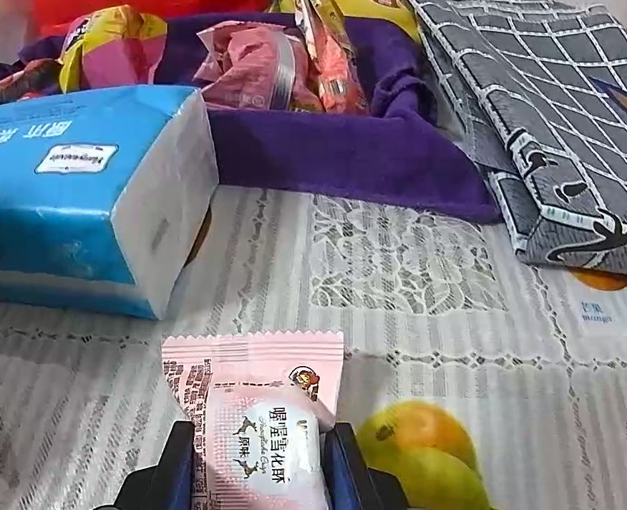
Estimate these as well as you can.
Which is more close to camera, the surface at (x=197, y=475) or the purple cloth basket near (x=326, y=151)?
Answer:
The surface at (x=197, y=475)
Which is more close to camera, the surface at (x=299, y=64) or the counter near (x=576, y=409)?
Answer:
The counter near (x=576, y=409)
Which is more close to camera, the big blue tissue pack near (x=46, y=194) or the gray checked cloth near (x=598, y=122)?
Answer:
The big blue tissue pack
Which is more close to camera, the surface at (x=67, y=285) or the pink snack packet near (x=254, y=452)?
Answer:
The pink snack packet near (x=254, y=452)
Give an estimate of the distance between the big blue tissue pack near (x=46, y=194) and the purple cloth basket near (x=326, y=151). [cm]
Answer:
11.9 centimetres
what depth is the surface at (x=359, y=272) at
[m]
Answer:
0.172 metres
